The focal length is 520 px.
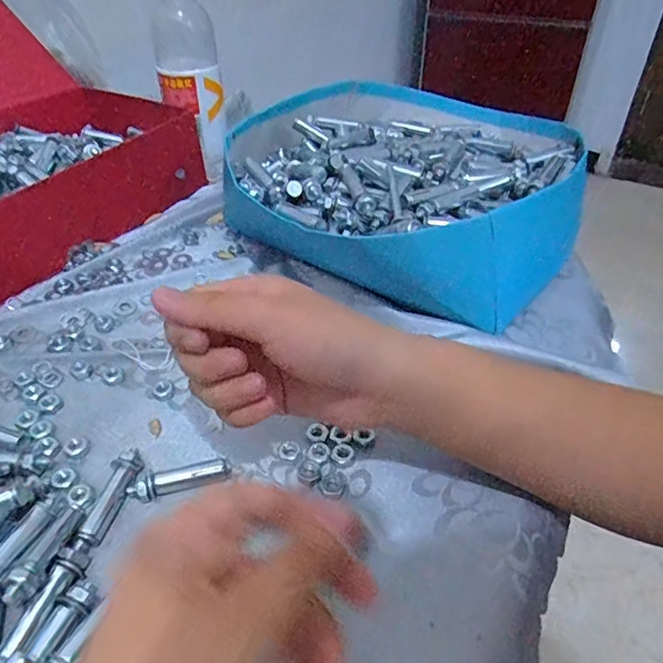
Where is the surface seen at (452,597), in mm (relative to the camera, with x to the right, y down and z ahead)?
(57, 126, 248)

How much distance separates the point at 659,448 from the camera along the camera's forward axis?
0.938 ft

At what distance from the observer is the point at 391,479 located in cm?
29.7

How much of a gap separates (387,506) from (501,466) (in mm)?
64

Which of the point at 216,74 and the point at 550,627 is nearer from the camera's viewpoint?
the point at 216,74

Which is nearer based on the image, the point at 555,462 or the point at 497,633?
the point at 497,633

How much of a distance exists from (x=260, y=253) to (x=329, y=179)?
0.100 metres

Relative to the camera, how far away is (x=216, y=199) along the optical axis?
511mm

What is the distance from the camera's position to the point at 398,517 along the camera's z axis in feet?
0.910

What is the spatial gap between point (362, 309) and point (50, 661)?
0.917 ft

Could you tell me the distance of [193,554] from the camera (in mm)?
171

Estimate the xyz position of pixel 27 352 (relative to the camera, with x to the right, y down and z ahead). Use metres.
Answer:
(-0.215, 0.015, 0.371)

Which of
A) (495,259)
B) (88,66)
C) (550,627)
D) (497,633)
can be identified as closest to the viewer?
(497,633)

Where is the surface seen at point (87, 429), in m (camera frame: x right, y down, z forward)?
(-0.150, 0.060, 0.322)

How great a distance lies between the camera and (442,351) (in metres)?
0.248

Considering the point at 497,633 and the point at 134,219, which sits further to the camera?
the point at 134,219

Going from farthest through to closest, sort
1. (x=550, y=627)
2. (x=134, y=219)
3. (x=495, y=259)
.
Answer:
(x=550, y=627) → (x=134, y=219) → (x=495, y=259)

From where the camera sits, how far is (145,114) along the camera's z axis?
56.8 cm

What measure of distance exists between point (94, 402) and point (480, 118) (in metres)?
0.438

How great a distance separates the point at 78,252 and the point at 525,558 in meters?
0.408

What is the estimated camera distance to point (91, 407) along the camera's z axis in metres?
0.336

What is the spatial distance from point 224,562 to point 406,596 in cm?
11.2

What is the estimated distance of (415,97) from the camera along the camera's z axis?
54.7cm
